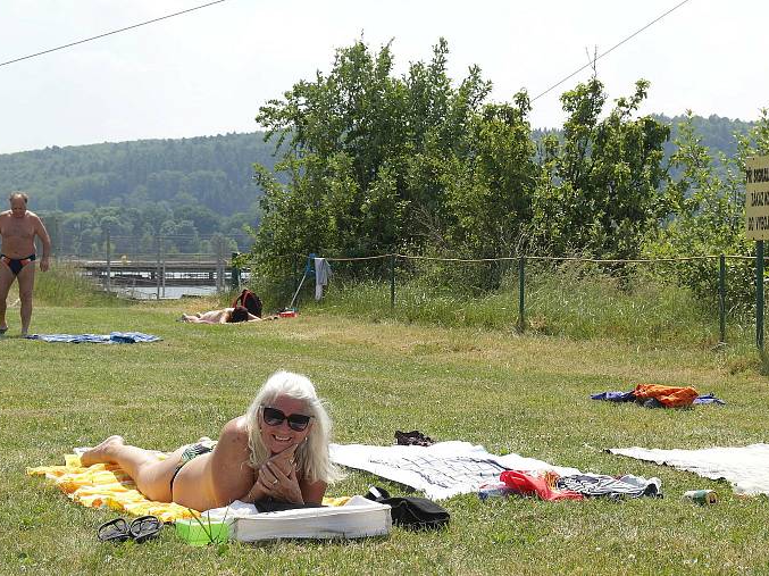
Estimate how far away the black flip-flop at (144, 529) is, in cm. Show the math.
Endpoints: (129, 528), (162, 528)
True span: about 14.7 cm
Span in the image = 162 - 129 = 33 px
Focal length: about 1140 px
Distance = focal length * true span / span in the image = 1140 * 14.7 / 33 = 507.8 cm
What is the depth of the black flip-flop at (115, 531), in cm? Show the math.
Endpoints: (97, 530), (129, 530)
True span: about 14.4 cm
Span in the image = 129 - 97 = 32 px
Distance = focal length * true span / span in the image = 1140 * 14.4 / 32 = 513.0 cm
